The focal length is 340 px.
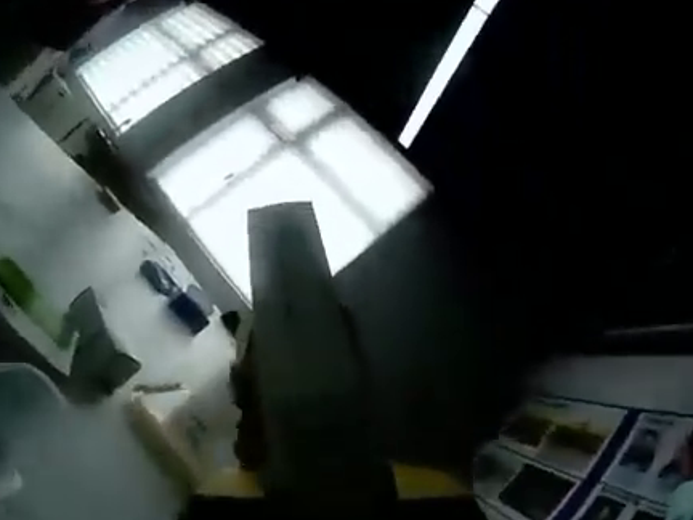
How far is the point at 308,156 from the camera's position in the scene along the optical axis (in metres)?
2.73

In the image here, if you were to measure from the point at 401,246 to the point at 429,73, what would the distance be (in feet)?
4.78

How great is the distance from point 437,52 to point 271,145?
155.2 centimetres

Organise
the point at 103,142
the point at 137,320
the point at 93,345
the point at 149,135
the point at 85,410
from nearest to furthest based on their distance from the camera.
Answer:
1. the point at 85,410
2. the point at 93,345
3. the point at 137,320
4. the point at 103,142
5. the point at 149,135

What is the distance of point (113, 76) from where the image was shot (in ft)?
9.44

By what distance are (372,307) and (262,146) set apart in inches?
63.61

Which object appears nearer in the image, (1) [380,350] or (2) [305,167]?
(1) [380,350]

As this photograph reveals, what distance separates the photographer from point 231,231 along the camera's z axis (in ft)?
8.13

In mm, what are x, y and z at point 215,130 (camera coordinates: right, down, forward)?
(-1136, -1177, 2716)

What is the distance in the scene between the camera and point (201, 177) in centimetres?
259.2

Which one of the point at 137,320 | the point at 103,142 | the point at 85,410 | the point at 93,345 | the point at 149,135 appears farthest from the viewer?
the point at 149,135

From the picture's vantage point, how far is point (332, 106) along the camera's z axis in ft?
9.57

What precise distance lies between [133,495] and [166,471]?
87 mm

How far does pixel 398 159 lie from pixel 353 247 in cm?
91.8

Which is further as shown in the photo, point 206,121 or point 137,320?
point 206,121

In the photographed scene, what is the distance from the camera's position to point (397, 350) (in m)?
2.37

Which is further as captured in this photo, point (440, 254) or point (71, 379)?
point (440, 254)

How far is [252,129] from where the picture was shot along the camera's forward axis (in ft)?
9.09

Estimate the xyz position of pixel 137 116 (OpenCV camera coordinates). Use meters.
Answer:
(-2.053, -1.522, 2.727)

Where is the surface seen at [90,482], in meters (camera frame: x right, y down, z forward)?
(-0.227, 0.183, 0.185)

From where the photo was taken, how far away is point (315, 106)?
2.90 m

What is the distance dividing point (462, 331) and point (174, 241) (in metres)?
2.34

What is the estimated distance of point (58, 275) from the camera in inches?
15.80
